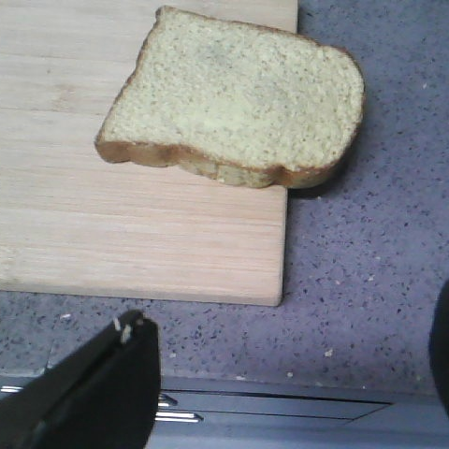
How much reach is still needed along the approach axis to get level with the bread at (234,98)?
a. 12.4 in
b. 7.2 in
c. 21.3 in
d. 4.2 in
b. 7.2 in
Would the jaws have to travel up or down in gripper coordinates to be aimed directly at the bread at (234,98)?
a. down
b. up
b. up
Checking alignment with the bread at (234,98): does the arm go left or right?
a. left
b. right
a. left
